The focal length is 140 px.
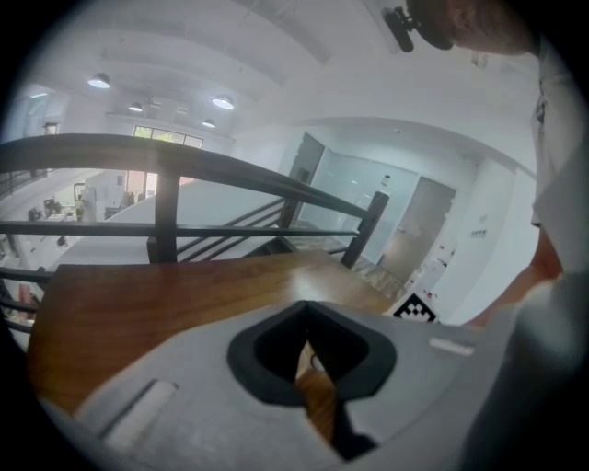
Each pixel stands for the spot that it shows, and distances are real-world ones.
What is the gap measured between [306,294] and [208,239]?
6.115 feet

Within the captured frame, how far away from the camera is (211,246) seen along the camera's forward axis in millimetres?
1769

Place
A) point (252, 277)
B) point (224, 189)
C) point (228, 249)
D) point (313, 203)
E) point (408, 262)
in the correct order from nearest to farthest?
point (252, 277) → point (313, 203) → point (224, 189) → point (228, 249) → point (408, 262)

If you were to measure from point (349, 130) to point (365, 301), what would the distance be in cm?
451.4

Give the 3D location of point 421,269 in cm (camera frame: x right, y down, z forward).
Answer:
(263.8, 78.3, 245.3)

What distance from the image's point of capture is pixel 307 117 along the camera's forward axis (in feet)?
6.838

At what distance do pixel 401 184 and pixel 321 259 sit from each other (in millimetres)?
3483

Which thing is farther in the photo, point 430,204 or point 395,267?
point 395,267

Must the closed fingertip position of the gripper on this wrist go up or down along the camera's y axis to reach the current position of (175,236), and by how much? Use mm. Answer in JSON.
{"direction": "up", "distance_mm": 44}

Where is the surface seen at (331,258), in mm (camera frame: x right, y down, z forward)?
(156, 133, 711)

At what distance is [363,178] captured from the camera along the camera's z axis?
3.494 meters

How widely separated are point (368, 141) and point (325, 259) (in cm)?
406.1

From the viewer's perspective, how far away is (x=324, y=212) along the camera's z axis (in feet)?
13.846

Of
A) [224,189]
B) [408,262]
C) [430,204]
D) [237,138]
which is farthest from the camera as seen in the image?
[237,138]

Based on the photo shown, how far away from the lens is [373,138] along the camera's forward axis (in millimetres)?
3098

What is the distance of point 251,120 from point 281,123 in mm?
1884

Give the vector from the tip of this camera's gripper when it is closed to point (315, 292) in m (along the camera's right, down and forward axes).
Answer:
(0.034, 0.134, 0.307)

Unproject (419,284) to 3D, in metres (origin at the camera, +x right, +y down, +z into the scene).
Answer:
(2.218, 0.970, 2.085)

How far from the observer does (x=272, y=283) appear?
0.385 metres

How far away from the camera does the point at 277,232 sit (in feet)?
2.041

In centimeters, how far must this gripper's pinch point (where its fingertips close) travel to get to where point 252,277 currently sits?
31.1

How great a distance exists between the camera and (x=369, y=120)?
1.425m

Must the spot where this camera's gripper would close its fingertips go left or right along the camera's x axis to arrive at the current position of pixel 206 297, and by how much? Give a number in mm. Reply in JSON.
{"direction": "left", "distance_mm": 217}

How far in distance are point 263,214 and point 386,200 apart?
1.802 m

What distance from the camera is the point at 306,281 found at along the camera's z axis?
1.494ft

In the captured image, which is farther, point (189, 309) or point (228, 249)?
point (228, 249)

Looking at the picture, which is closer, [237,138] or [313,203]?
[313,203]
